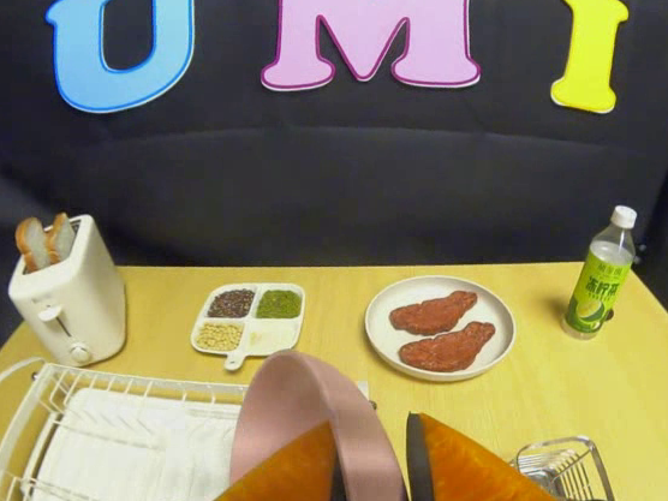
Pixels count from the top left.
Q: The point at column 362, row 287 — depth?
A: 23.1 in.
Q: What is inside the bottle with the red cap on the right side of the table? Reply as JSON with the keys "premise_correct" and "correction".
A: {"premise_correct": false, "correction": "The bottle's cap is white, not red."}
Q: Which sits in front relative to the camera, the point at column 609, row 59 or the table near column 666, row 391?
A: The table near column 666, row 391.
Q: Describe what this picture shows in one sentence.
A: A gripper with orange fingers holds a pink dish over a white rack on a light wooden table set with a toaster holding bread, a divided tray of beans, a plate with two pieces of meat, a green-labelled bottle and a small wire basket, in front of a black backdrop with colourful letters.
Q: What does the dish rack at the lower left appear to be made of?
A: White coated metal wire
